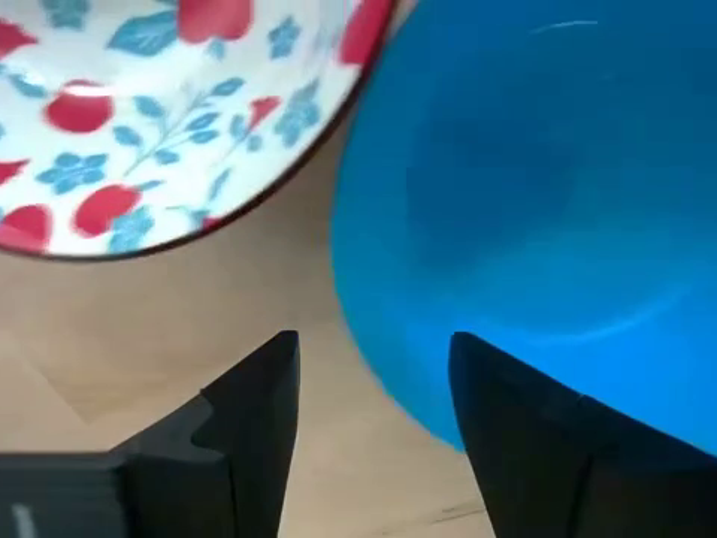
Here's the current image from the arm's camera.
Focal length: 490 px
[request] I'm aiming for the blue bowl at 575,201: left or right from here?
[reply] right
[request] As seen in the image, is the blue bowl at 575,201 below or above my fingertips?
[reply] above
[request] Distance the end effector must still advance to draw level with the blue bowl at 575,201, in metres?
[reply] 0.038
